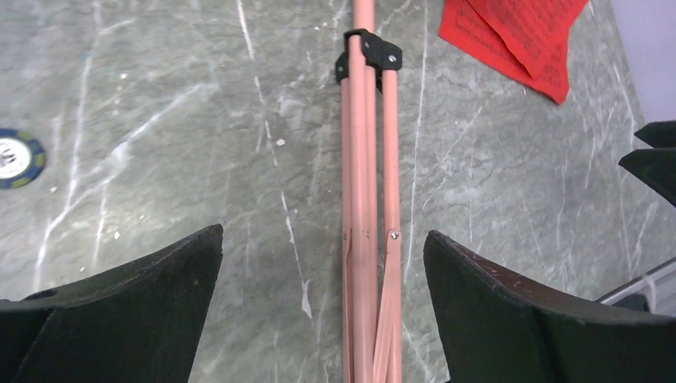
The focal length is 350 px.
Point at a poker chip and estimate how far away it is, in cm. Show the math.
Pixel: (21, 151)
Endpoints: (23, 132), (23, 185)
Span in pixels = 185 − 132 = 53 px
True span ≈ 3.6 cm
Depth = focal length × true span ÷ span in pixels = 350 × 3.6 ÷ 53 = 23.8 cm
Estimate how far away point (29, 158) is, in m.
0.227
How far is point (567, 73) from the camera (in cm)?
46.8
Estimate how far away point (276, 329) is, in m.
0.276
